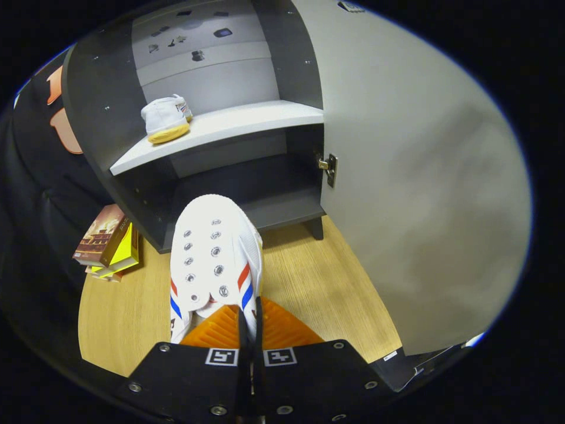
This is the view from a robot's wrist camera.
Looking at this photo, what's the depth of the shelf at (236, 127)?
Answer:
22.2 centimetres
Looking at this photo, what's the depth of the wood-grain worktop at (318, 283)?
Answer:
35.3 centimetres
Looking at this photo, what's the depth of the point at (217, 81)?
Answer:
34.5 centimetres
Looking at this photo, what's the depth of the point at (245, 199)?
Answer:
40.0 centimetres
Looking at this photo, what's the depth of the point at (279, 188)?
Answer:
42.6 centimetres
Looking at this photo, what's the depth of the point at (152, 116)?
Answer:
18.6 centimetres
